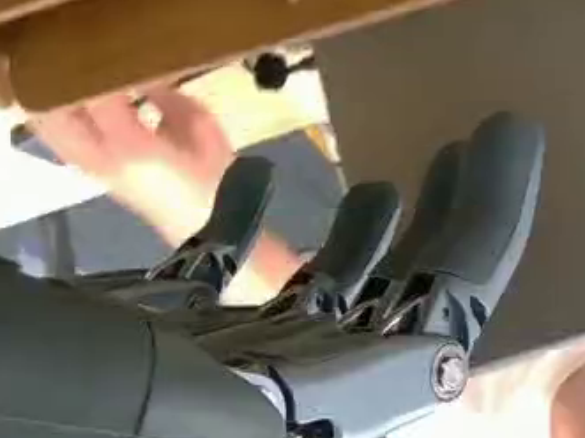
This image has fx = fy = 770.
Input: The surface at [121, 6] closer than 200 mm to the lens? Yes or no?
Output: No.
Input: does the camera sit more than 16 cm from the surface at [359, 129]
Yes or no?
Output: Yes.
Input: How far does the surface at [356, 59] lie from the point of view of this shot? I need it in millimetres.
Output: The camera is 387 mm from the surface at [356, 59].
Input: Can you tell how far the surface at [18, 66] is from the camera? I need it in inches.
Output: Around 10.0 in.
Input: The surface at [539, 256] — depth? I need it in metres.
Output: Estimated at 0.307 m.
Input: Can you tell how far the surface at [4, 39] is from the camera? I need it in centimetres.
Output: I'd say 25.6 cm.
